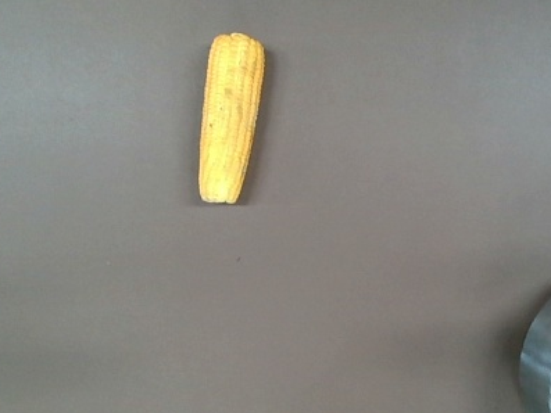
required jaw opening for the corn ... 0.047 m
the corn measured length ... 0.152 m
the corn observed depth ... 0.479 m
